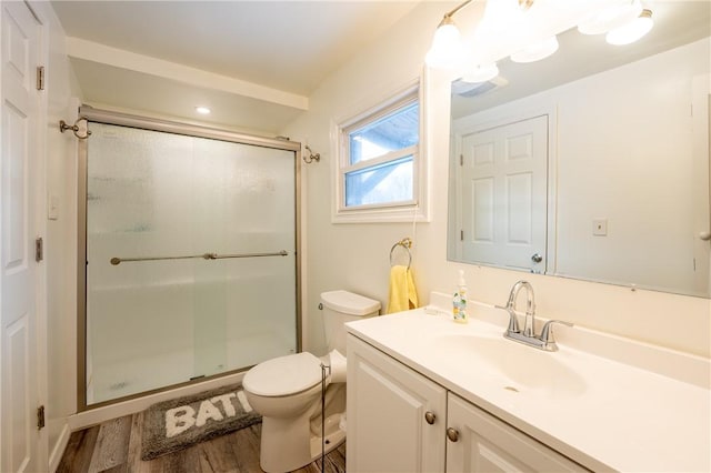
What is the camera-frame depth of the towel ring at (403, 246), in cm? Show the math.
Edge pixels: (406, 237), (406, 268)
Actual size parallel to the image plane ≈ 15.7 cm
Apparent size = 268 - 237 = 31 px
Focal length ≈ 300 px
Depth = focal length * actual size / apparent size = 300 * 15.7 / 31 = 151.9 cm
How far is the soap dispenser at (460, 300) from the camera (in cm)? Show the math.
Edge pixels: (459, 270), (459, 322)
Actual size parallel to the image plane ≈ 20.1 cm
Apparent size = 322 - 270 = 52 px
Depth = focal length * actual size / apparent size = 300 * 20.1 / 52 = 116.0 cm
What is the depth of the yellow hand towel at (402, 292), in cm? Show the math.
Edge pixels: (401, 265), (401, 311)
Actual size parallel to the image plane ≈ 21.9 cm
Apparent size = 311 - 265 = 46 px
Depth = focal length * actual size / apparent size = 300 * 21.9 / 46 = 142.8 cm
